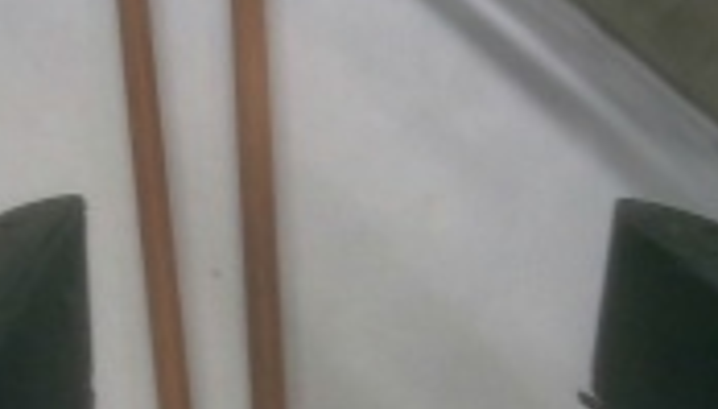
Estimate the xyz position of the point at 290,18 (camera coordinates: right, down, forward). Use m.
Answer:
(-0.016, -0.042, 0.203)

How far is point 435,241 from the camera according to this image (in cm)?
18.2

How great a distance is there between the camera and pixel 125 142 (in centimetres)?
19.0

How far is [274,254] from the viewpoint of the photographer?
0.181 meters

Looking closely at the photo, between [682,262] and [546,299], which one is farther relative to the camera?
[546,299]

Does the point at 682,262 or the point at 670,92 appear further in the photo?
the point at 670,92

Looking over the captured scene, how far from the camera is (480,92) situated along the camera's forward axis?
0.196 meters

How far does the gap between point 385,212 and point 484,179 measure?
2.2 centimetres

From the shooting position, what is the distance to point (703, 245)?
3.58 inches

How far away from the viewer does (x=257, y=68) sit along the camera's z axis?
198 mm

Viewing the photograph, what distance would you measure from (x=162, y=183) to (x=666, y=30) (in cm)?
10.6

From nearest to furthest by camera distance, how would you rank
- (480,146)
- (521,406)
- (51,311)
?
(51,311) → (521,406) → (480,146)

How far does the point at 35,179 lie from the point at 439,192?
8.5cm

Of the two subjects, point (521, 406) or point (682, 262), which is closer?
point (682, 262)

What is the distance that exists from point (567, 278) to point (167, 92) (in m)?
0.093

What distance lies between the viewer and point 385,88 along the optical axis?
0.644 ft

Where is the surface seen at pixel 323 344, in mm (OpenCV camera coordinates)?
(-7, 27, 173)

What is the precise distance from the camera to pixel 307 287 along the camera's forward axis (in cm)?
17.8

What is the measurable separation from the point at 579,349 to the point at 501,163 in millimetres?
41

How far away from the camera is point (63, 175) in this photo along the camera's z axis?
7.36 inches

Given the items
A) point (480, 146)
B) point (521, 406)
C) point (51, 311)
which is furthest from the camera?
point (480, 146)

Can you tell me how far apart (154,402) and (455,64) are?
0.096m

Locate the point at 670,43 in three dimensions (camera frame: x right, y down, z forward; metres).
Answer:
(0.061, -0.032, 0.185)
